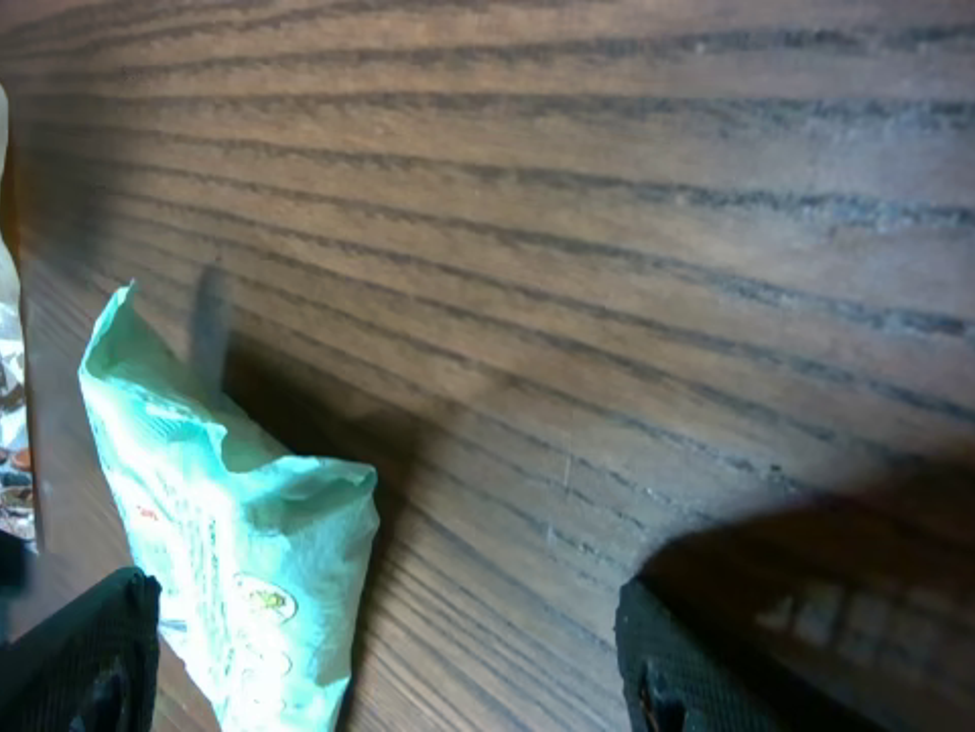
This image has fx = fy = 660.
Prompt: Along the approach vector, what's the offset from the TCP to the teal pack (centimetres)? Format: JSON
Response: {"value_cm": 1.7}

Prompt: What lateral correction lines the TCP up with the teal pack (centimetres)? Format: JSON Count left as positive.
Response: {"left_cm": 2.6}

